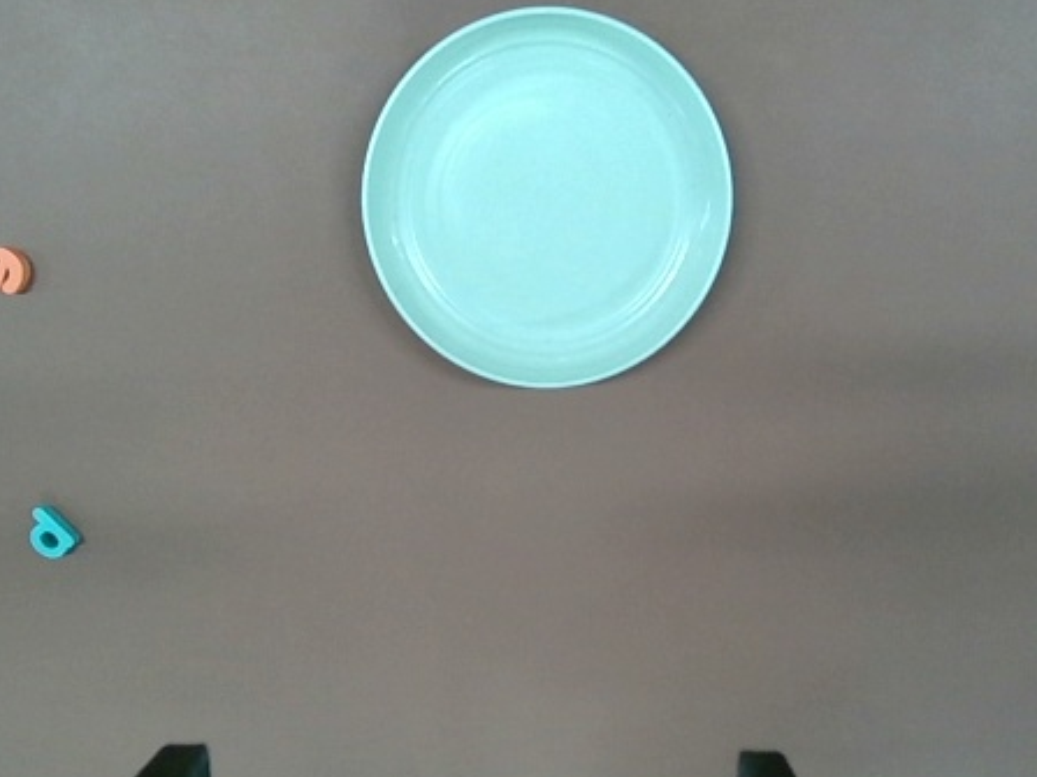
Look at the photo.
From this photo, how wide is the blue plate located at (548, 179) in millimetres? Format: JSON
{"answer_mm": 197}
